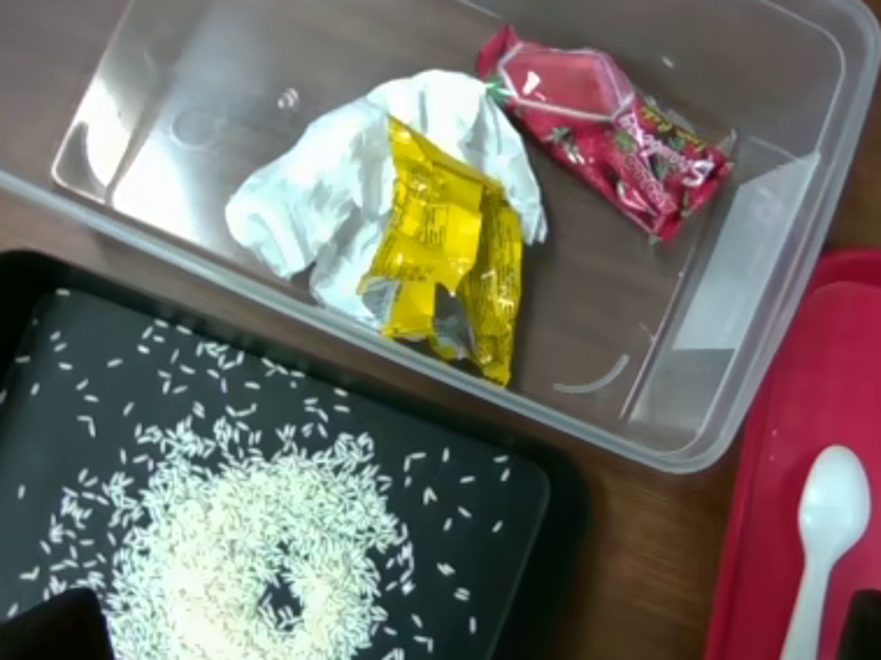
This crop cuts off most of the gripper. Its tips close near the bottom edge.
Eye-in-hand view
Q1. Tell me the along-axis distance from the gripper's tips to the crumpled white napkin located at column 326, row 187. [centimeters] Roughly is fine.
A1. 25 cm.

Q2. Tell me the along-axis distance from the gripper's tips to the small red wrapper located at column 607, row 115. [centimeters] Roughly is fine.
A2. 27 cm.

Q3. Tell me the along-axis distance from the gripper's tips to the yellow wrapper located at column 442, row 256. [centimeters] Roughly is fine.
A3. 23 cm.

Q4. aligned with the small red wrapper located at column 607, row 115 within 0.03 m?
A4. No.

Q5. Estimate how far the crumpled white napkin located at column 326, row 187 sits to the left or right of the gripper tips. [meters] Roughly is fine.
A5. Left: 0.07 m.

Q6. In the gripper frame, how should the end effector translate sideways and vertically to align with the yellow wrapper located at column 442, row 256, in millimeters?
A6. Left: 15 mm; down: 26 mm.

